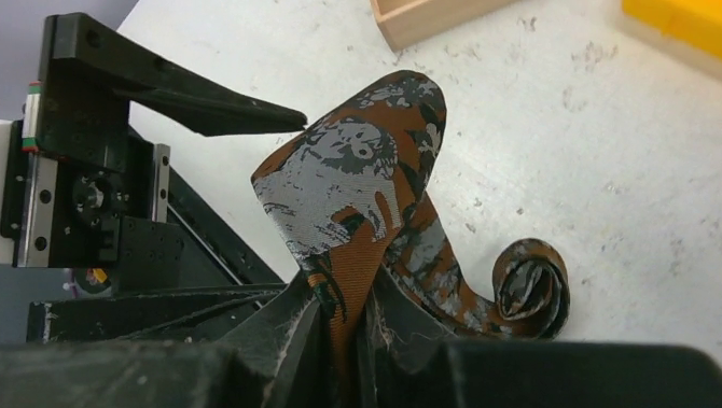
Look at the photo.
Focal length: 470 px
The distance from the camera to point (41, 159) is 7.6 inches.
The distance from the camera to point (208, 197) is 21.3 inches.
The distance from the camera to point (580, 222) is 15.5 inches.
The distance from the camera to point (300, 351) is 2.8 inches.
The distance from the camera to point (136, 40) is 26.1 inches.
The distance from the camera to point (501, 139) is 17.1 inches.
